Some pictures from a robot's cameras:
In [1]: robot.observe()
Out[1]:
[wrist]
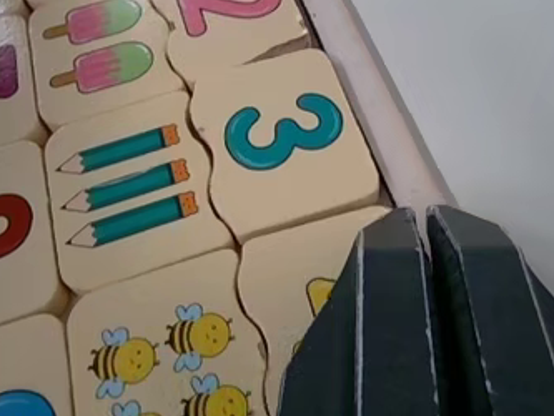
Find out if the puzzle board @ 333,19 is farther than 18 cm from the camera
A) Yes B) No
B)
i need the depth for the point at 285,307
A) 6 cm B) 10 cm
B)
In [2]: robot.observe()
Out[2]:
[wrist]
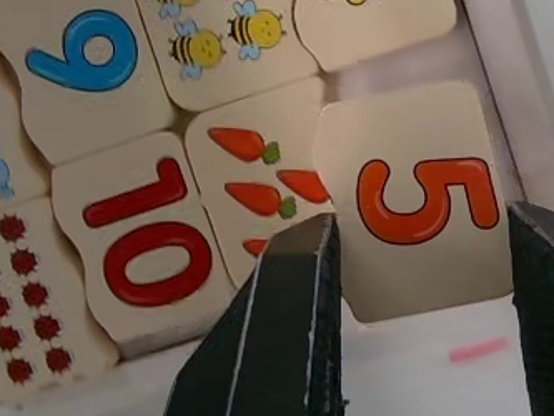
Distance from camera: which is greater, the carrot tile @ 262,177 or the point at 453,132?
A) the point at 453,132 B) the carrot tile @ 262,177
B)
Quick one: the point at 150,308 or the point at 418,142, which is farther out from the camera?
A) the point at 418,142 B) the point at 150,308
B)
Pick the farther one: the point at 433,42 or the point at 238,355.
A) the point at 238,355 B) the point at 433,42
B)
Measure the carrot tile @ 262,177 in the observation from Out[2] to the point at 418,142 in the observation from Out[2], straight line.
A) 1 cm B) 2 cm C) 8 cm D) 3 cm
D)
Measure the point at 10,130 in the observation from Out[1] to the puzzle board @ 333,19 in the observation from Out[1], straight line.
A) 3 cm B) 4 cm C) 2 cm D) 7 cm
D)
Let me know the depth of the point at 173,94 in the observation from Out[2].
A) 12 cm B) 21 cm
A)
